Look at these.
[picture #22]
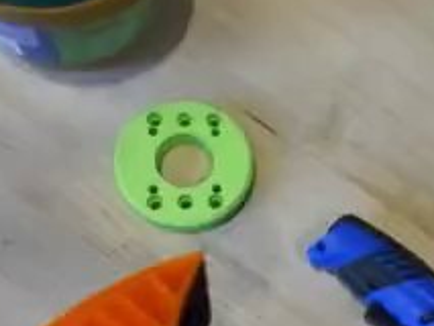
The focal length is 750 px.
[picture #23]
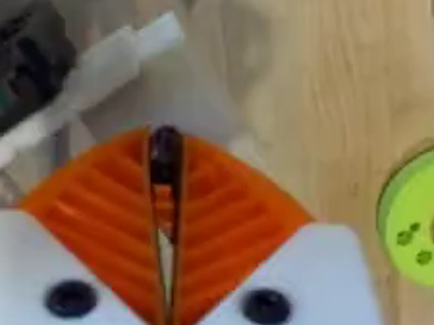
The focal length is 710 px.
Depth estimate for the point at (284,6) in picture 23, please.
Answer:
Around 15.3 inches
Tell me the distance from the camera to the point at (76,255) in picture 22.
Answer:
Around 20.1 inches
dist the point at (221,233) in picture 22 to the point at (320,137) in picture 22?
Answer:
Around 3.9 inches
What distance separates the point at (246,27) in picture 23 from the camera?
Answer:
Around 15.4 inches
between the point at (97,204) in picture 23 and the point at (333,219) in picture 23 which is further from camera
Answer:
The point at (333,219) in picture 23
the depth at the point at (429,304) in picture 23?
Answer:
Around 18.6 inches
